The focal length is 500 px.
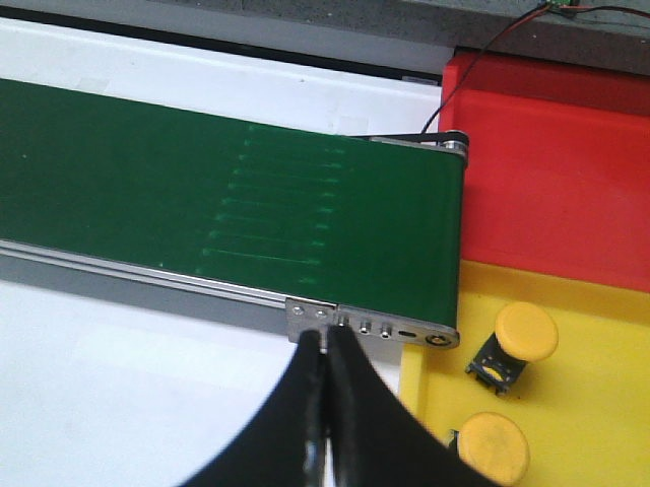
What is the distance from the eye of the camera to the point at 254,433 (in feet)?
0.239

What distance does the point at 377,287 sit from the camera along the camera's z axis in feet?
1.084

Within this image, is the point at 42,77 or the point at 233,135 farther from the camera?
the point at 42,77

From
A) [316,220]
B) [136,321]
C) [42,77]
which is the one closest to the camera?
[316,220]

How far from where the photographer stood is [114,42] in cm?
57.0

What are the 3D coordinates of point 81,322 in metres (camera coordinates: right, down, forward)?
(-0.184, 0.069, 0.387)

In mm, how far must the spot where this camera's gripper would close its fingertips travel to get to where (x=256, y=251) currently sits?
233

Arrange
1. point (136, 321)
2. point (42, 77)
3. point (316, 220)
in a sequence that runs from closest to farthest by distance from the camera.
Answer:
point (316, 220), point (136, 321), point (42, 77)

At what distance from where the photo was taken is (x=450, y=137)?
0.408 metres

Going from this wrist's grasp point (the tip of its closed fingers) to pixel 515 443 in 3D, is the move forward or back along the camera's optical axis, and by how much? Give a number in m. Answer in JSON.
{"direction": "forward", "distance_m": 0.156}

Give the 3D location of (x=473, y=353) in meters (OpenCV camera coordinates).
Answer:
(0.115, 0.092, 0.379)

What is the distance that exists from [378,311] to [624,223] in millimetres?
273

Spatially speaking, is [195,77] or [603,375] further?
[195,77]

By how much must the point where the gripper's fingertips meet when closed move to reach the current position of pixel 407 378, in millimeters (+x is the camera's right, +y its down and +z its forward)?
(55, 67, 221)

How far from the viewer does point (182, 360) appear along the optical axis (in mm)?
372

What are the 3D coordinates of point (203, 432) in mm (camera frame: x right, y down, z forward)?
(-81, 138, 345)

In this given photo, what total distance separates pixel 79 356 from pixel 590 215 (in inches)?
17.39

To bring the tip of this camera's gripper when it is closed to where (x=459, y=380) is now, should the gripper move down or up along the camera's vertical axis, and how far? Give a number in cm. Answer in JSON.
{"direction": "down", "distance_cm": 7.7}

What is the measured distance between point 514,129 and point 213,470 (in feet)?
1.685

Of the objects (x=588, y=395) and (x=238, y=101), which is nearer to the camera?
(x=588, y=395)

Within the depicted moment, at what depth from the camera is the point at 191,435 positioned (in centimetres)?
34.4

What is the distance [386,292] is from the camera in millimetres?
329

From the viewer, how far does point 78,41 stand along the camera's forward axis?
570 mm

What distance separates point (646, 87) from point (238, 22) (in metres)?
0.424

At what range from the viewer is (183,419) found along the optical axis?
0.350m

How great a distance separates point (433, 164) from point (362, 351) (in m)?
0.313

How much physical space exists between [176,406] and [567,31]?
46.2 centimetres
